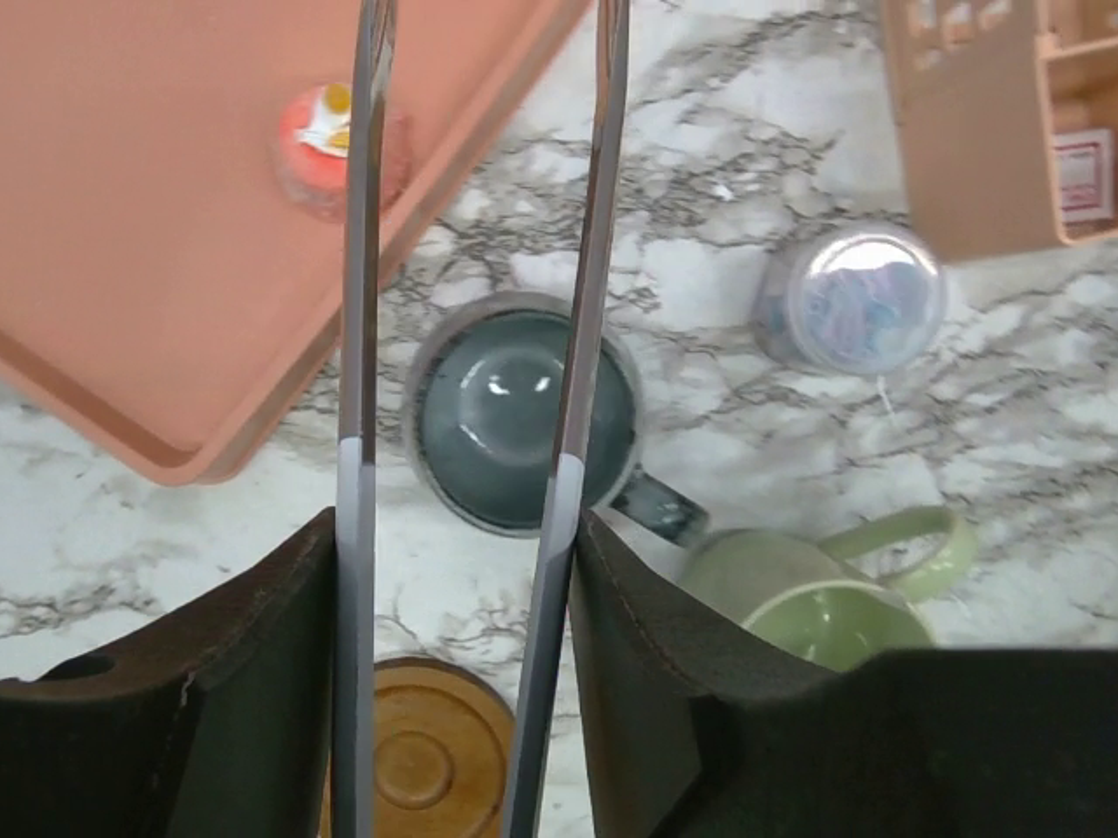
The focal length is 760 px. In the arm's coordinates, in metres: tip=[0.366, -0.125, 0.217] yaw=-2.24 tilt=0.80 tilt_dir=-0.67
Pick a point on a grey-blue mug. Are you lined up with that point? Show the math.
Grey-blue mug: pixel (523, 418)
Where the gripper would land if lowered vertically: (477, 440)
Error right in the picture: about 0.020 m
Error up in the picture: about 0.010 m
Picture right, in the arm's axes = (cos(yaw), sin(yaw)) = (cos(-2.24), sin(-2.24)) = (-0.620, -0.784)
Picture up, in the arm's axes = (-sin(yaw), cos(yaw)) = (0.784, -0.620)
Move = error right * picture right + error up * picture up = 0.020 * (-0.620, -0.784) + 0.010 * (0.784, -0.620) = (-0.005, -0.022) m
New position = tip + move = (0.366, -0.125) + (-0.005, -0.022) = (0.361, -0.147) m
Length of the move = sqrt((-0.005)^2 + (-0.022)^2) = 0.023 m
Lined up (within 0.02 m)? 0.023 >= 0.02, so no
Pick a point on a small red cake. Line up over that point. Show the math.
Small red cake: pixel (327, 128)
Where the gripper would land if lowered vertically: (477, 440)
Error right in the picture: about -0.055 m
Error up in the picture: about 0.123 m
Picture right, in the arm's axes = (cos(yaw), sin(yaw)) = (cos(-2.24), sin(-2.24)) = (-0.620, -0.784)
Picture up, in the arm's axes = (-sin(yaw), cos(yaw)) = (0.784, -0.620)
Move = error right * picture right + error up * picture up = -0.055 * (-0.620, -0.784) + 0.123 * (0.784, -0.620) = (0.131, -0.033) m
New position = tip + move = (0.366, -0.125) + (0.131, -0.033) = (0.497, -0.158) m
Length of the move = sqrt(0.131^2 + (-0.033)^2) = 0.135 m
Lined up to begin with (within 0.02 m)? 0.135 >= 0.02, so no
